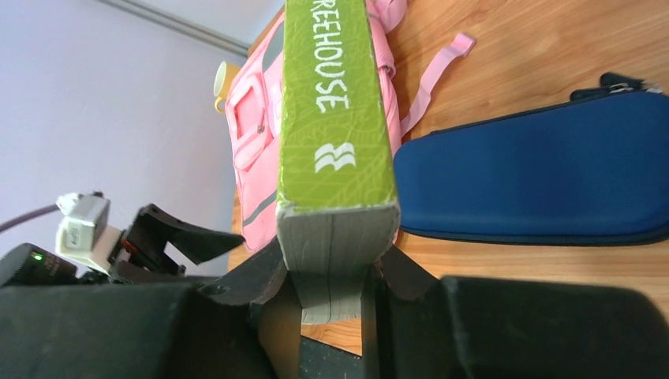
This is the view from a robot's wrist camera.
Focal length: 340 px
Looking at this photo, what's the depth of the surface at [168, 163]?
=> 84.0 cm
Estimate how far from the lens the surface at [254, 28] is.
=> 91.9 cm
what depth is the surface at [412, 269] at
=> 8.9 cm
whats closer to the camera the surface at [495, 334] or the surface at [475, 69]
=> the surface at [495, 334]
For this image, determine the depth of the surface at [263, 249].
=> 10.4 cm
